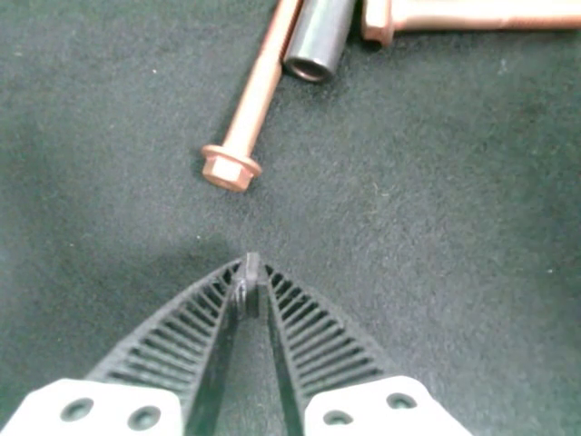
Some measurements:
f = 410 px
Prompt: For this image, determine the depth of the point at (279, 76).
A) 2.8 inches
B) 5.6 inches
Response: B)

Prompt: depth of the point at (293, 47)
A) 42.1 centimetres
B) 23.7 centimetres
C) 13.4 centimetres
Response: C)

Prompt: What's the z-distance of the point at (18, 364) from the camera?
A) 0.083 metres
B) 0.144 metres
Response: B)

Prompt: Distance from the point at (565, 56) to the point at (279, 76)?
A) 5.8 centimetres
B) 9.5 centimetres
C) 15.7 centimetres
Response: B)

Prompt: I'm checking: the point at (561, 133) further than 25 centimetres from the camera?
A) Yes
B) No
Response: B)

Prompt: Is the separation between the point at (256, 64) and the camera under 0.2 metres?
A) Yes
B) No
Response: A)

